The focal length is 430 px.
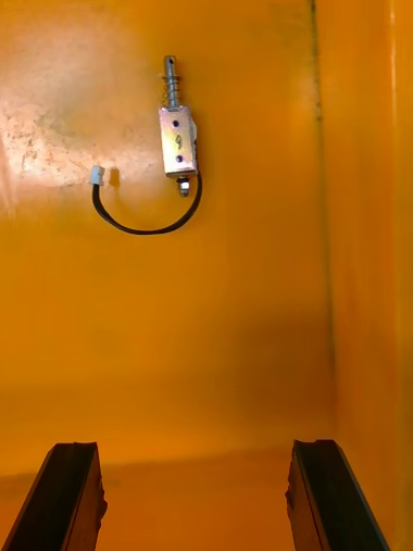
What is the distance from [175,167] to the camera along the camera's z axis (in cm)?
18.6

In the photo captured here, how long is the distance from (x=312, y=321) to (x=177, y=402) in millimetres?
84

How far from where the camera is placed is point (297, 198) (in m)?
0.207

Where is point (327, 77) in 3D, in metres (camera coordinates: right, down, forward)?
(0.054, -0.088, 0.185)

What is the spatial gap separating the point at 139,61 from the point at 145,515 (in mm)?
216

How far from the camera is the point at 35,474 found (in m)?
0.244

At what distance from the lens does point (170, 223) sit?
0.685 feet

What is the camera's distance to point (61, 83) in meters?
0.191

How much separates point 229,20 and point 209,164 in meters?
0.065

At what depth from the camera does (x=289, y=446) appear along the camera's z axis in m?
0.241

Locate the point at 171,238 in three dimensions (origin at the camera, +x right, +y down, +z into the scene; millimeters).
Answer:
(-18, -18, 211)

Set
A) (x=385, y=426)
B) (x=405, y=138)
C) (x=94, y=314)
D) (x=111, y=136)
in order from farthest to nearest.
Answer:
(x=94, y=314) > (x=111, y=136) > (x=385, y=426) > (x=405, y=138)

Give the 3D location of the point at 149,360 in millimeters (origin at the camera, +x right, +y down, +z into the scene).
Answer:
(-30, 45, 227)

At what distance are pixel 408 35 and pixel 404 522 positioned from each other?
17.9 cm

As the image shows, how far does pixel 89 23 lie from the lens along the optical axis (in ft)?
0.605

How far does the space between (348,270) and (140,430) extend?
14.0 cm

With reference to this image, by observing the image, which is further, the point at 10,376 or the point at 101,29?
the point at 10,376

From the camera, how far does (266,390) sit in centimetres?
23.3

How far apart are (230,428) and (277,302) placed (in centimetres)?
7.6

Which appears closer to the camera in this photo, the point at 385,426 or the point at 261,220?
the point at 385,426

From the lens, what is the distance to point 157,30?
0.186 meters

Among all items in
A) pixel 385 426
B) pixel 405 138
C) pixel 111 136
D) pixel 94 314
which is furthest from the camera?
pixel 94 314

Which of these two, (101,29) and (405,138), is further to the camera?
(101,29)
